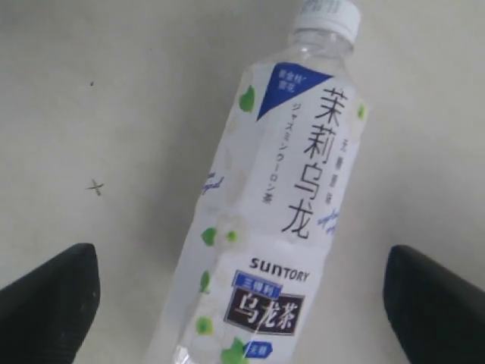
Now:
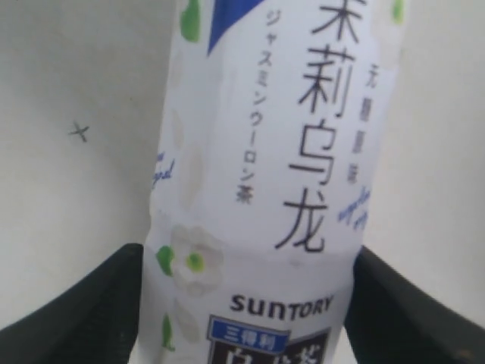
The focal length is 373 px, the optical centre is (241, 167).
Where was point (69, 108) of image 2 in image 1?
[91, 171]
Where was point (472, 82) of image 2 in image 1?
[365, 169]
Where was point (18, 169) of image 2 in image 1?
[43, 214]
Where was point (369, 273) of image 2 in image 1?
on the gripper
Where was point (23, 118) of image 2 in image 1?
[54, 176]
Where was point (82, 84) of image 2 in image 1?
[103, 154]
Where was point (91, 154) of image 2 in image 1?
[103, 204]
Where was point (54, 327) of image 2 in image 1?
on the gripper
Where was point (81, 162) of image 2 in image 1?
[95, 210]
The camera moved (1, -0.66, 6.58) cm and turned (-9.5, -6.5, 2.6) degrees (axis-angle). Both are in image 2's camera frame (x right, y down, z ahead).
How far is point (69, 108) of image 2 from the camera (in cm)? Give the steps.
Same point in image 1: (91, 171)
Lens distortion: small
Corrected for the turn = (91, 171) rotated by (9.5, 6.5, -2.6) degrees = (136, 115)
Disparity in x = 136 - 69 = 67 px
Pixels from centre = 136 - 241 = -105 px
Depth = (focal length × move right - pixels from centre × move ahead) / disparity = (373 × 1 - (-105) × 6.58) / 67 = (373 - (-690.9)) / 67 = 1063.9 / 67 = 15.9 cm
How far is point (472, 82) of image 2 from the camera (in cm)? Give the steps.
Same point in image 1: (365, 169)
Lens distortion: small
Corrected for the turn = (365, 169) rotated by (9.5, 6.5, -2.6) degrees = (415, 98)
Disparity in x = 415 - 472 = -57 px
Pixels from centre = 415 - 241 = 174 px
Depth = (focal length × move right - pixels from centre × move ahead) / disparity = (373 × 1 - 174 × 6.58) / (-57) = (373 - 1144.92) / (-57) = -771.92 / (-57) = 13.5 cm
